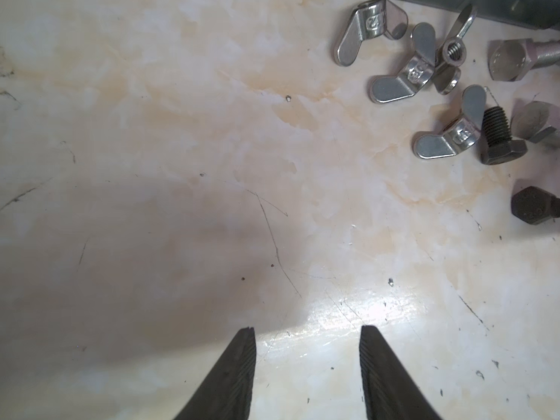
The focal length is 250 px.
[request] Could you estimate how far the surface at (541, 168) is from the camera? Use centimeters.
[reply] Somewhere near 16.7 centimeters.
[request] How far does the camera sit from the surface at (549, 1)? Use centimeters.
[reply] Looks like 14.3 centimeters.
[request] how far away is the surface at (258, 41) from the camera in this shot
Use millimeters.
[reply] Approximately 146 millimeters.
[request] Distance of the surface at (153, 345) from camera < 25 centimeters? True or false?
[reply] true
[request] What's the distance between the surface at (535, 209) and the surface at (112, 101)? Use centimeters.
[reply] I get 26.2 centimeters.
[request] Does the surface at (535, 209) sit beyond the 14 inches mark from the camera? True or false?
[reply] false
